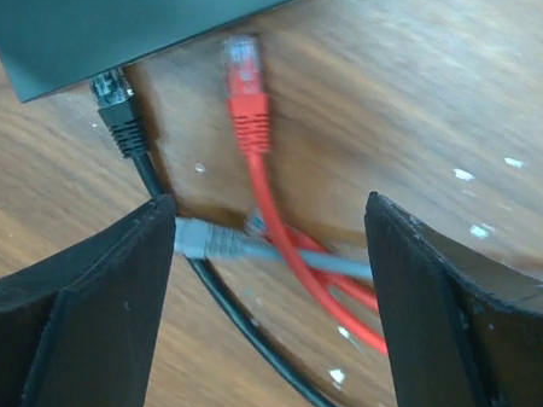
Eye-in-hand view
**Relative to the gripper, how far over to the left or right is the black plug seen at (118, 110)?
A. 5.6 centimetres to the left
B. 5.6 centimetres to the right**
A

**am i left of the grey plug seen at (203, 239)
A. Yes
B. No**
B

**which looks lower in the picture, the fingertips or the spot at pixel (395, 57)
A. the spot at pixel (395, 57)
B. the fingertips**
B

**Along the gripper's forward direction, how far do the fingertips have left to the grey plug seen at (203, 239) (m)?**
0.008 metres

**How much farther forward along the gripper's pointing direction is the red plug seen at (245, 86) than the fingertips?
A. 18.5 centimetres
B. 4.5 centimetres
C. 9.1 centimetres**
B

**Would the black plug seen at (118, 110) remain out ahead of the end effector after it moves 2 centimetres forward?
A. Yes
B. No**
A

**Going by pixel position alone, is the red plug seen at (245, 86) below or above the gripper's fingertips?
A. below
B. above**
B

